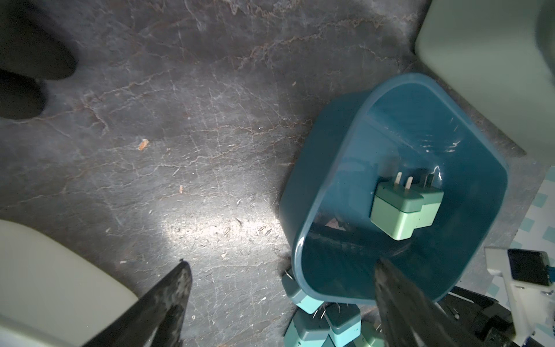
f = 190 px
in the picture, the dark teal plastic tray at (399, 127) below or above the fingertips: above
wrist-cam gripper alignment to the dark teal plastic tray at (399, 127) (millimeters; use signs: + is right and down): (+126, -33)
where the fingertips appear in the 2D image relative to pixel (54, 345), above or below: above
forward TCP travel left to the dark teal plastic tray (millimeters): 138
